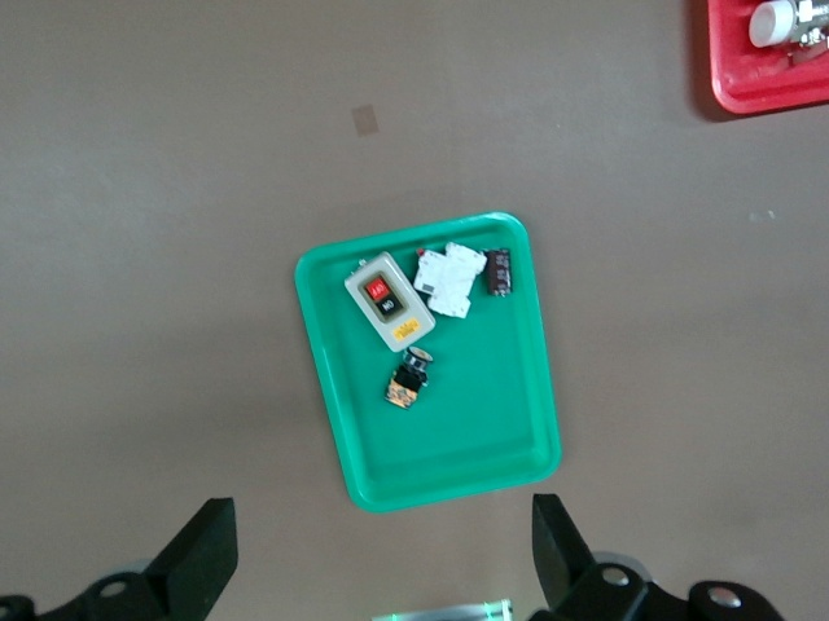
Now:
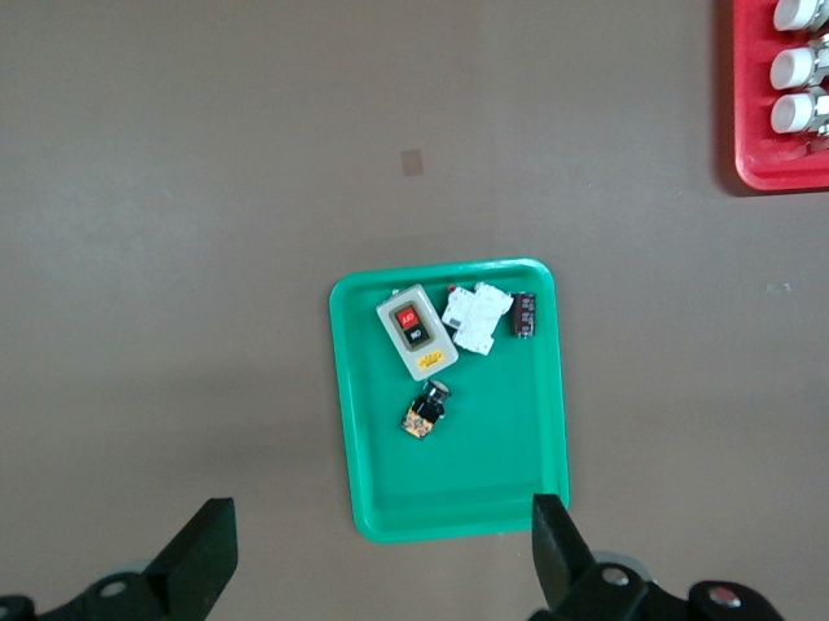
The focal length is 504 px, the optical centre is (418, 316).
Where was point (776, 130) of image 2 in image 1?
[755, 43]
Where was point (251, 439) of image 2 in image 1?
[235, 425]
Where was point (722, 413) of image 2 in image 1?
[708, 350]
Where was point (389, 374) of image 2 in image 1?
[366, 346]
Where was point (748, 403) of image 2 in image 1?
[734, 337]
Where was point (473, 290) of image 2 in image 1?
[443, 252]
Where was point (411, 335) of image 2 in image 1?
[383, 307]
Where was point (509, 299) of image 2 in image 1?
[482, 258]
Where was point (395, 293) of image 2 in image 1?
[362, 263]
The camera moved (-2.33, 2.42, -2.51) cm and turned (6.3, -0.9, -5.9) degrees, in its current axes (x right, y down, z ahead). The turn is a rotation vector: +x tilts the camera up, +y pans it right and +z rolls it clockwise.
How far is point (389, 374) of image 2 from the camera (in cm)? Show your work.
Same point in image 1: (366, 346)
Lens distortion: small
Without the rotation = (366, 346) rotated by (-6.3, 0.9, 5.9) degrees = (368, 397)
Disparity in y = 397 − 374 = 23 px
Pixels from centre = 397 − 316 = 81 px
Depth = (focal length × move down − pixels from centre × move ahead) / disparity = (504 × 2.42 − 81 × (-2.51)) / 23 = (1219.68 − (-203.31)) / 23 = 1422.99 / 23 = 61.9 cm
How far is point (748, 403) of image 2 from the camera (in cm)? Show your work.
Same point in image 1: (734, 337)
Lens distortion: small
Without the rotation = (734, 337) rotated by (-6.3, 0.9, 5.9) degrees = (743, 427)
Disparity in y = 427 − 403 = 24 px
Pixels from centre = 427 − 316 = 111 px
Depth = (focal length × move down − pixels from centre × move ahead) / disparity = (504 × 2.42 − 111 × (-2.51)) / 24 = (1219.68 − (-278.61)) / 24 = 1498.29 / 24 = 62.4 cm
